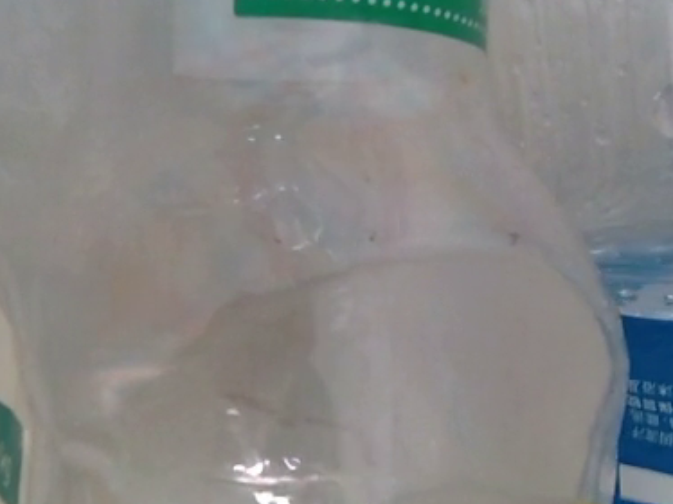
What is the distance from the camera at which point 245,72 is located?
0.113 m

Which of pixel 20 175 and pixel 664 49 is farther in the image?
pixel 664 49

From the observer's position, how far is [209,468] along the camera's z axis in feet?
0.211

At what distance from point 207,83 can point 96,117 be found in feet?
0.060

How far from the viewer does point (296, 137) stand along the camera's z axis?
10.8cm

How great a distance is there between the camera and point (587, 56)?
0.489 ft

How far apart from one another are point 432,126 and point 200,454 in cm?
7.7

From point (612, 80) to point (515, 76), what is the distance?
0.026 meters

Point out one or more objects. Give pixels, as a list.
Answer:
- clear green-labelled bottle [317,373]

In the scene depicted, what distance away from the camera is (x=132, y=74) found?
0.108 metres

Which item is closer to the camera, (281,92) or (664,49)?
(281,92)

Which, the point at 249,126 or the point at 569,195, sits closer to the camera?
the point at 249,126

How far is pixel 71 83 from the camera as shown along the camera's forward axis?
10.4cm

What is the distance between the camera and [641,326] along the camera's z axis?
0.105m

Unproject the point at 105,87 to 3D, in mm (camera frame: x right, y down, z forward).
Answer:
(-35, -25, 106)

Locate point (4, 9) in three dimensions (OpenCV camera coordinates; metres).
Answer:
(-0.048, -0.035, 0.099)

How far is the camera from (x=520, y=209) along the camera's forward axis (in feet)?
0.439
